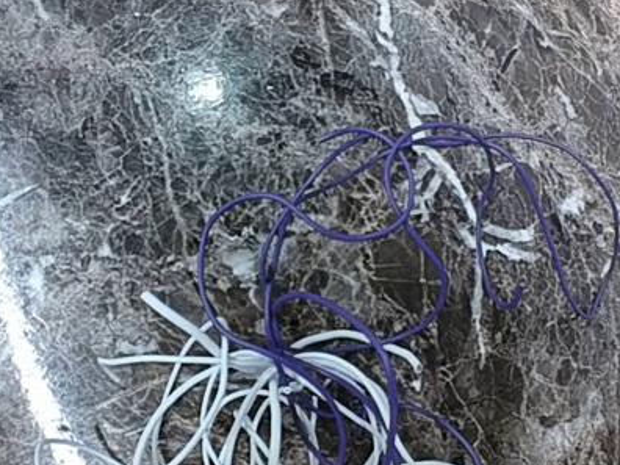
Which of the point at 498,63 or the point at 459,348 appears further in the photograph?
the point at 498,63

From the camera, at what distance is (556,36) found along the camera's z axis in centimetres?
22.4

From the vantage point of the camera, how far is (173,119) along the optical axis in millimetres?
203

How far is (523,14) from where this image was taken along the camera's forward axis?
22.5 cm

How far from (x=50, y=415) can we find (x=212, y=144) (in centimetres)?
12.0

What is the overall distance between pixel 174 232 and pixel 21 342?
7.4 centimetres

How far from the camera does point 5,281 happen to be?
0.609 ft

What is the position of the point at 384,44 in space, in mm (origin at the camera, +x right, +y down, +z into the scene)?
(31, -79, 216)

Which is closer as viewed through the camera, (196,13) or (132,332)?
(132,332)

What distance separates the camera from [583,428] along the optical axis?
0.614ft

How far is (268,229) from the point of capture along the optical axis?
19.6 centimetres

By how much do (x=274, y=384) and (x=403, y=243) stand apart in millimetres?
70

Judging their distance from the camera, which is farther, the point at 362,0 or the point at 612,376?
the point at 362,0

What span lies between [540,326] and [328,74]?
0.13m

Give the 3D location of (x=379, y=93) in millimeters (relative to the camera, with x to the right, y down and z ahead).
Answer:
(28, -56, 211)

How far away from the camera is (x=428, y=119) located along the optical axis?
8.26 inches

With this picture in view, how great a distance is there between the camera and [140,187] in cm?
19.7

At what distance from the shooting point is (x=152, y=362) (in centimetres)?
18.3

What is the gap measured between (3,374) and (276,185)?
5.07 inches

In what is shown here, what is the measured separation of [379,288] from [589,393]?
9.8 cm

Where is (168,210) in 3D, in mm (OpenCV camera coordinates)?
(-53, -8, 196)
